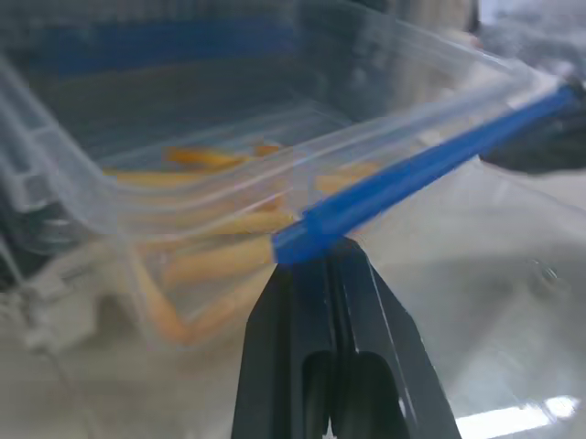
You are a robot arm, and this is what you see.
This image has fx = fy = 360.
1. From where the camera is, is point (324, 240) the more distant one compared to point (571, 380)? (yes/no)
no
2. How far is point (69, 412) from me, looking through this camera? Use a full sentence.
The distance between the camera and point (69, 412) comes out to 141 millimeters.
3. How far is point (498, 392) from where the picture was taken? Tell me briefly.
The z-distance from the camera to point (498, 392) is 169 millimeters.
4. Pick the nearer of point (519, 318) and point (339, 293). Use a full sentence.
Out of point (519, 318) and point (339, 293), closest to the camera is point (339, 293).
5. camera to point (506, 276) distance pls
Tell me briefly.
Point (506, 276) is at a depth of 224 millimeters.
